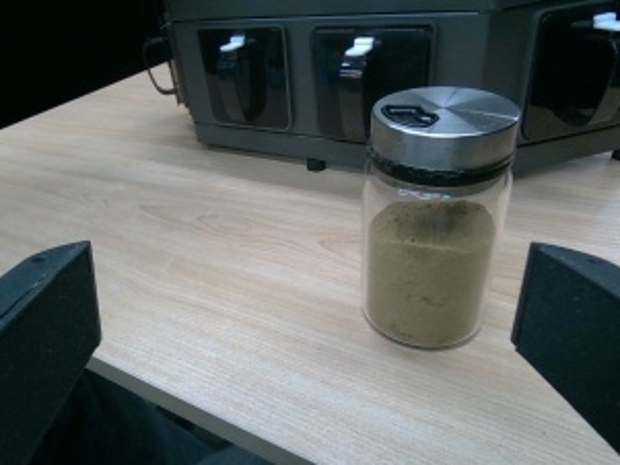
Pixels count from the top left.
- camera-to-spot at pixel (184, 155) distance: 16.3 in
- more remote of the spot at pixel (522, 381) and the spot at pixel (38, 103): the spot at pixel (38, 103)
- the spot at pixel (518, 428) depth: 6.9 in
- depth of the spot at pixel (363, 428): 7.0 in
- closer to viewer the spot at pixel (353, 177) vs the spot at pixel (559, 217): the spot at pixel (559, 217)
